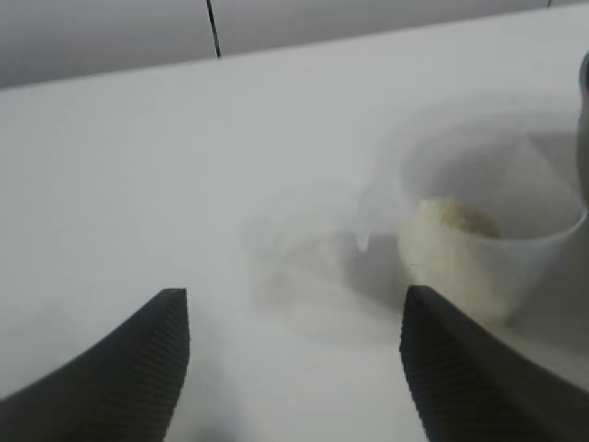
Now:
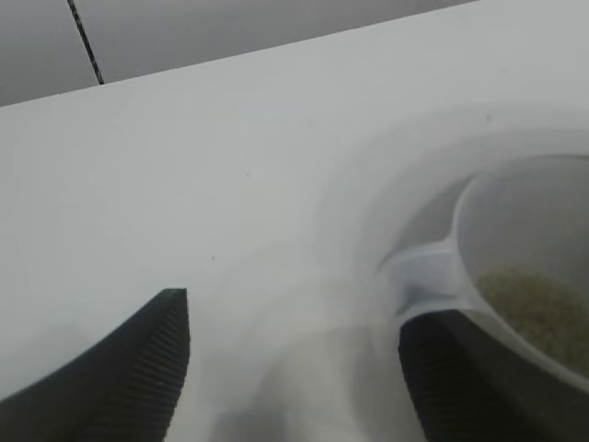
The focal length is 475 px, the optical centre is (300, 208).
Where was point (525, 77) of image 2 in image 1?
[565, 66]
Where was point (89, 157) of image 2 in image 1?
[219, 100]
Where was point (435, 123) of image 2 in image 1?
[481, 97]
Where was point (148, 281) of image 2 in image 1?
[260, 183]
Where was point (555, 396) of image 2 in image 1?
on the gripper
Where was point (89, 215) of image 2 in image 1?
[221, 139]
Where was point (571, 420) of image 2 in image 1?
on the gripper
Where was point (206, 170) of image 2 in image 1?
[301, 117]
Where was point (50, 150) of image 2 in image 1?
[192, 94]
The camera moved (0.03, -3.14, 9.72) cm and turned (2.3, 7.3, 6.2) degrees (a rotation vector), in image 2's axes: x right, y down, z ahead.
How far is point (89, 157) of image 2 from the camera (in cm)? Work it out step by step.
In image 1: (219, 100)
Lens distortion: small
Without the rotation = (219, 100) rotated by (-2.3, -7.3, -6.2) degrees = (145, 130)
Shift in x = 145 - 89 = 56 px
Pixels from centre = 145 - 300 = -155 px
Depth = (focal length * move right - pixels from centre * move ahead) / shift = (475 * 0.03 - (-155) * 9.72) / 56 = (14.25 - (-1506.6)) / 56 = 1520.85 / 56 = 27.2 cm
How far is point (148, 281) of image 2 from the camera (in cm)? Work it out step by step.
In image 1: (260, 183)
Lens distortion: small
Without the rotation = (260, 183) rotated by (-2.3, -7.3, -6.2) degrees = (197, 210)
Shift in y = 210 - 281 = -71 px
Pixels from centre = 210 - 208 = 2 px
Depth = (focal length * move down - pixels from centre * move ahead) / shift = (475 * (-3.14) - 2 * 9.72) / (-71) = (-1491.5 - 19.44) / (-71) = -1510.94 / (-71) = 21.3 cm
